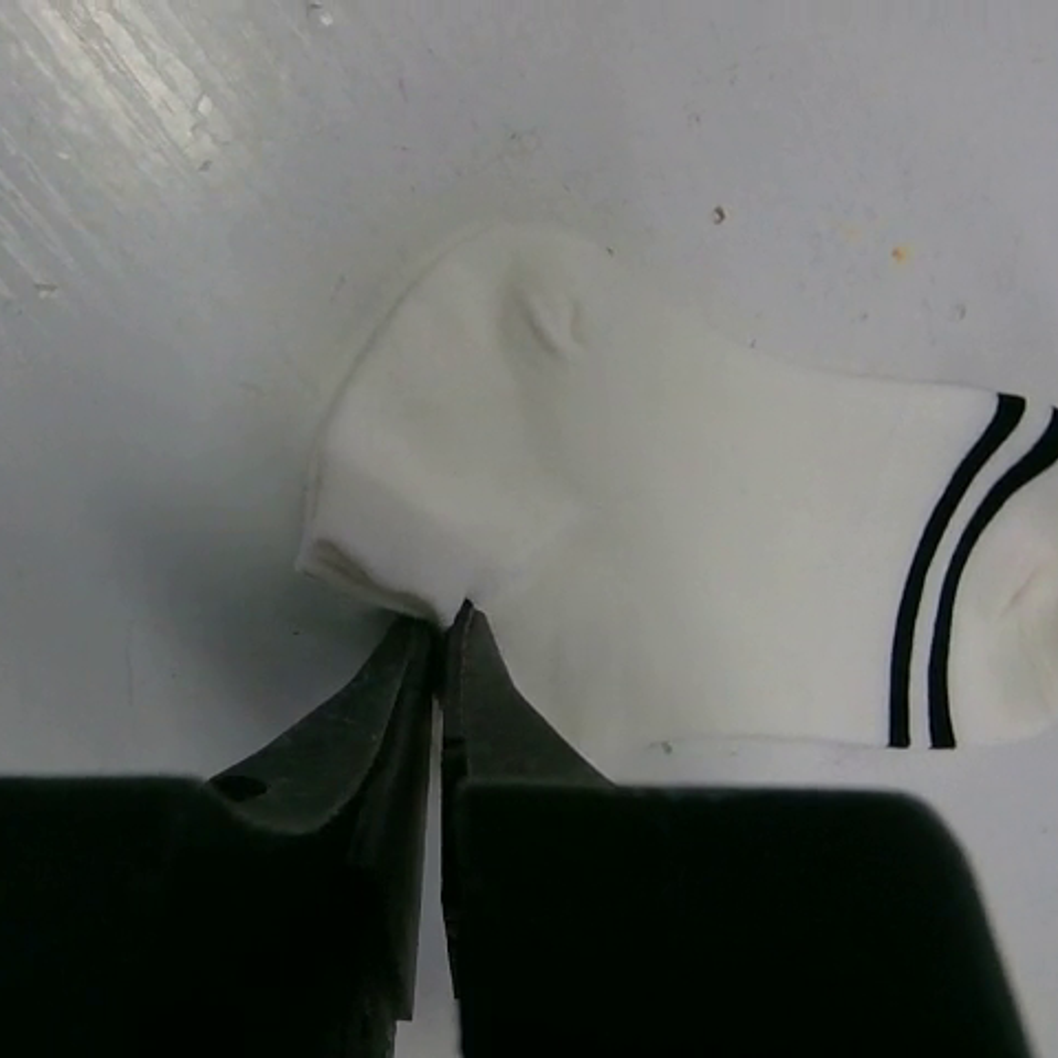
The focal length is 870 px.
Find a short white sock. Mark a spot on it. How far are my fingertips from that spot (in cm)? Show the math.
Where the fingertips would meet: pixel (443, 632), depth: about 14.9 cm
Short white sock: pixel (708, 538), depth: about 16.9 cm
Forward = object depth - fingertip depth = 16.9 - 14.9 = 2.0 cm
Right of the fingertips: about 5.1 cm
Down from the fingertips: about -1.6 cm
Straight-line distance = sqrt(forward^2 + right^2 + down^2) = sqrt(2.0^2 + 5.1^2 + (-1.6)^2) = 5.7 cm
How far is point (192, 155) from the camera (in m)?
0.122
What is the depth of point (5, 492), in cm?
12.4
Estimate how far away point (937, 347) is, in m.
0.179
